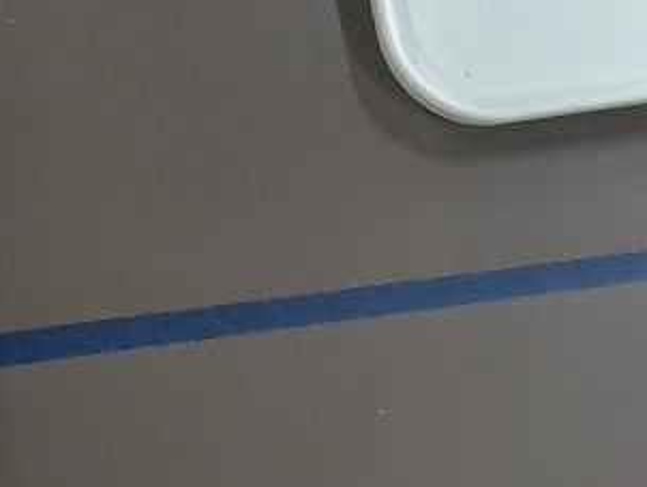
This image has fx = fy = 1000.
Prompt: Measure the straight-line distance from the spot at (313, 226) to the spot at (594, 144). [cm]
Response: 10.2

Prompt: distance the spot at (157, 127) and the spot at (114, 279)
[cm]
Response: 4.8

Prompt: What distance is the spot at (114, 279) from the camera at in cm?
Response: 29.5

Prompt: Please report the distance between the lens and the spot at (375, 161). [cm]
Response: 32.1

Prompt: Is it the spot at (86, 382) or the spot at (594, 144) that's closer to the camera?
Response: spot at (86, 382)

